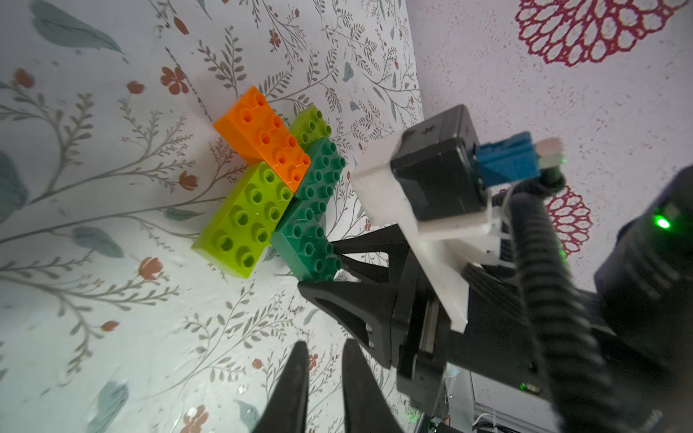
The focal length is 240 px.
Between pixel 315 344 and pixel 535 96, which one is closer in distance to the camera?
pixel 315 344

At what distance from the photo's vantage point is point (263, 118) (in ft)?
0.534

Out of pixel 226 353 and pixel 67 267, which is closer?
pixel 67 267

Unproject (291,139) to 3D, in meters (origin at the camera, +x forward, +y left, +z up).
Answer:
(0.178, 0.028, 0.051)

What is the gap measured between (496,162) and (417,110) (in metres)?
0.469

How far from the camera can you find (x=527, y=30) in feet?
1.456

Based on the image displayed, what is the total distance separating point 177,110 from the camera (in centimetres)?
15.4

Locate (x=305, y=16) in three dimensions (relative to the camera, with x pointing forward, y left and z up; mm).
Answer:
(258, 26, 198)

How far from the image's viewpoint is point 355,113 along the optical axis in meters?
0.318

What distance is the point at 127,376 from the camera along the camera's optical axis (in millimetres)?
128

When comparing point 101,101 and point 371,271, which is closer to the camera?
point 101,101

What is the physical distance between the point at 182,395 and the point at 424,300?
15.3cm

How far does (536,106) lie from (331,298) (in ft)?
1.818

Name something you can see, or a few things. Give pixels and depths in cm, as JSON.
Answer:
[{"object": "half-built pinwheel", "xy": [270, 188], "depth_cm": 16.0}]

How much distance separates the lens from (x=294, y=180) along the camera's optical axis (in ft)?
0.572

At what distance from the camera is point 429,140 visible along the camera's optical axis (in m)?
0.081

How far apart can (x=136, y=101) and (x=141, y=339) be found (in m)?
0.126

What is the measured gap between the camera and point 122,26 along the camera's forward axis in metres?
0.137
